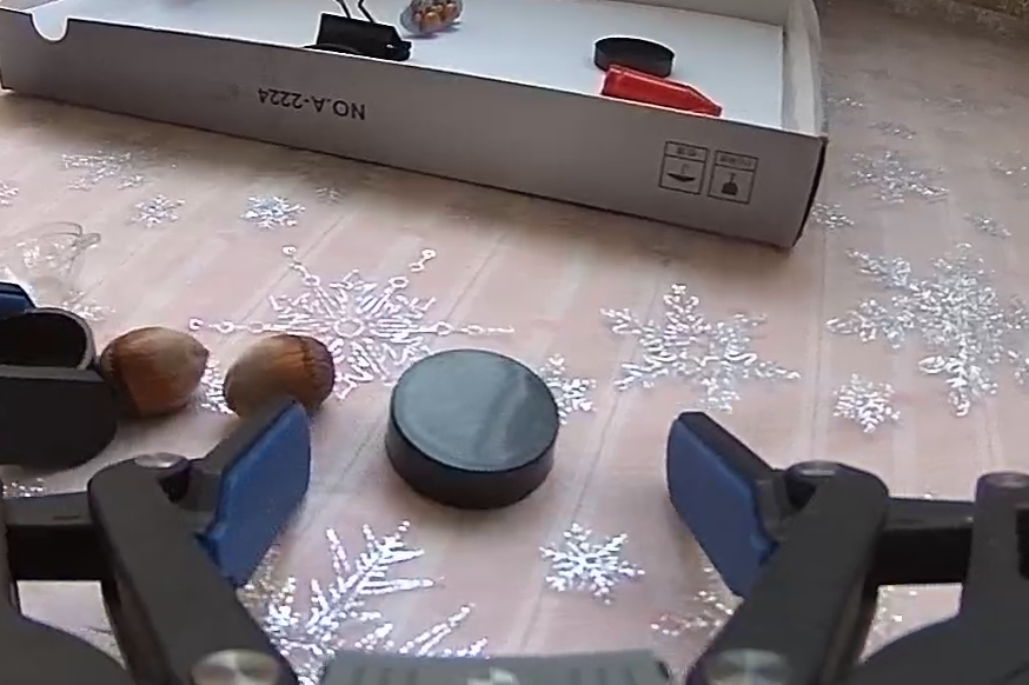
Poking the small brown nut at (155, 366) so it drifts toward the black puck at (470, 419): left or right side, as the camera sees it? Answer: left
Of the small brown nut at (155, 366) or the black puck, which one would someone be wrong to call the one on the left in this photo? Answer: the black puck
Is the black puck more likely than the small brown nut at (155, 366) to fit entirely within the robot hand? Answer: no
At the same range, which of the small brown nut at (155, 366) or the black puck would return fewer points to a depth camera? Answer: the small brown nut
